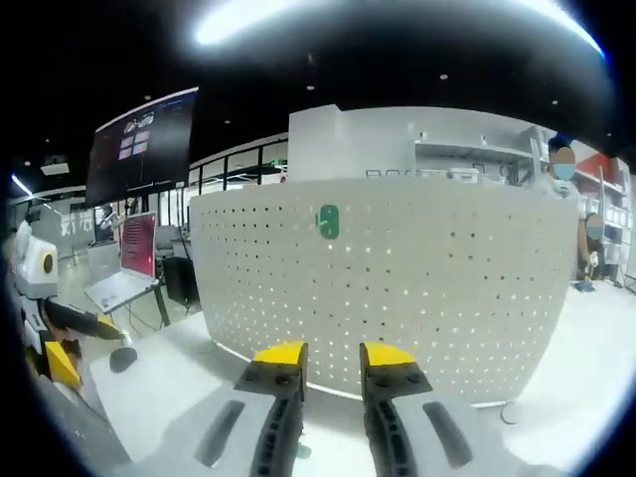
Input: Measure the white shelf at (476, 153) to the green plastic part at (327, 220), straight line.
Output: 97.7 in
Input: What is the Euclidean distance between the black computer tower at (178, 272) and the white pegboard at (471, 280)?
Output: 113.5 in
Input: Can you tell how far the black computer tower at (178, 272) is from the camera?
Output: 84.6 in
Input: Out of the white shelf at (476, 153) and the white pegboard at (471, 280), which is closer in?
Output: The white pegboard
